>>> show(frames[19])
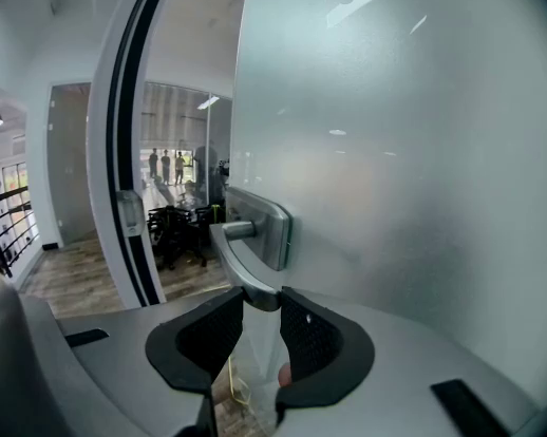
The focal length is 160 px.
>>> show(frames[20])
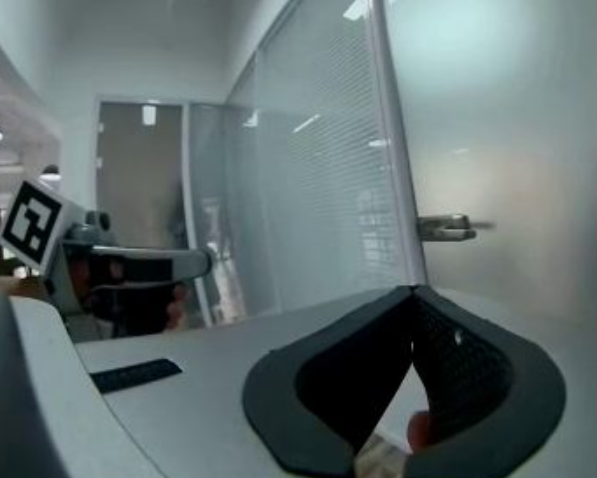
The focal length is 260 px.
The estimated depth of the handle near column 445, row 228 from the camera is 2.0 feet.
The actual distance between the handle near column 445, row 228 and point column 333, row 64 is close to 2.5 feet.
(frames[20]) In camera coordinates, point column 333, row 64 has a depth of 2.9 feet.
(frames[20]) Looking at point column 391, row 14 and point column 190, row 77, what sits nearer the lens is point column 391, row 14.
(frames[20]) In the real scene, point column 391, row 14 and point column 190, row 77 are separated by 8.2 feet, point to point.
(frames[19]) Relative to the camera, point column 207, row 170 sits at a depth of 7.7 feet.
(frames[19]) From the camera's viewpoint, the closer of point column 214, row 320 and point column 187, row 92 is point column 214, row 320.
